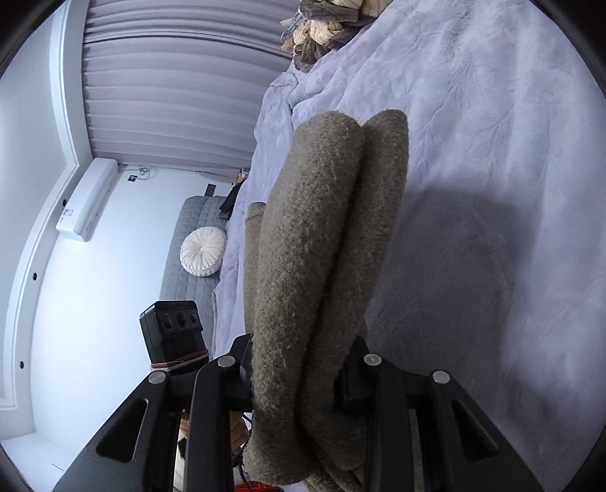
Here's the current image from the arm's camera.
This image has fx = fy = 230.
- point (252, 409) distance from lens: 6.6 centimetres
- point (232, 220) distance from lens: 154.4 centimetres
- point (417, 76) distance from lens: 16.2 centimetres
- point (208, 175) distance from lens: 219.1 centimetres
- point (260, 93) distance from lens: 138.8 centimetres
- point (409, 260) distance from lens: 18.6 centimetres
